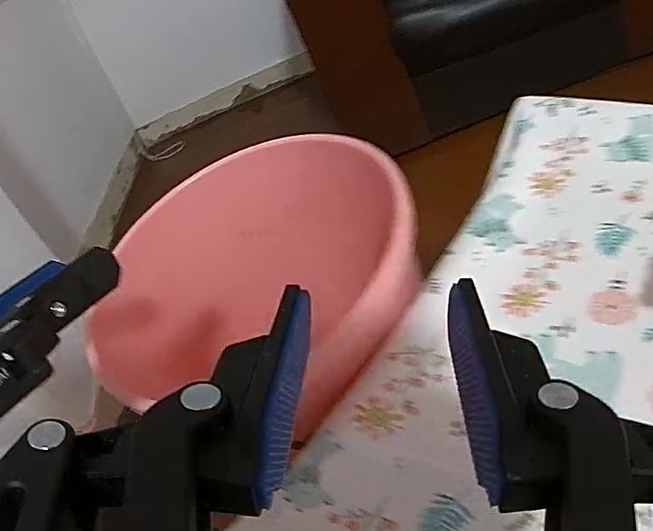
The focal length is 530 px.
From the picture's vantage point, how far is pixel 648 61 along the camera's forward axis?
3.529 ft

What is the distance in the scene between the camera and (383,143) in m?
1.18

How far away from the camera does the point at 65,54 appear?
4.936 feet

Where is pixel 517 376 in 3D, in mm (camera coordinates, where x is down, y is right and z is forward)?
(21, 33, 89)

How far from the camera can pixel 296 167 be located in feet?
1.27

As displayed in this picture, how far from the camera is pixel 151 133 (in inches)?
74.77

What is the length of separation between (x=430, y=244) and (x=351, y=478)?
0.82m

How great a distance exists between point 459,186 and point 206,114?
45.35 inches

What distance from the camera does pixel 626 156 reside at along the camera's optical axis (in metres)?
0.27

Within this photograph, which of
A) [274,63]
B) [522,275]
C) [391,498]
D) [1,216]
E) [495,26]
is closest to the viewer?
[391,498]

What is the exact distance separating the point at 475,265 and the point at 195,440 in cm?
21.9

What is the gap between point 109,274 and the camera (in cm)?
20.1

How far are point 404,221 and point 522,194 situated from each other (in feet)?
0.26

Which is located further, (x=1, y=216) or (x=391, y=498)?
(x=1, y=216)

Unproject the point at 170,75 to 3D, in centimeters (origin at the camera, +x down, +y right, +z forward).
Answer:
(-67.0, -58.7, 177.7)

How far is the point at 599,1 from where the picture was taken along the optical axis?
0.94 metres

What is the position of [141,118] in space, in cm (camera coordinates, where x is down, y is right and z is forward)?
(-53.8, -72.2, 188.3)

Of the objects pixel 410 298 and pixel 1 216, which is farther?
pixel 1 216

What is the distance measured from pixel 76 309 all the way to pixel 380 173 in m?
0.20

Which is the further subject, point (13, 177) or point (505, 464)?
point (13, 177)

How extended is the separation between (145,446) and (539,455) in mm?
59

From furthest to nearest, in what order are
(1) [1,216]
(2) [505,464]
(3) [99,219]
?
1. (3) [99,219]
2. (1) [1,216]
3. (2) [505,464]

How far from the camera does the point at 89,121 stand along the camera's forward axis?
5.212 feet
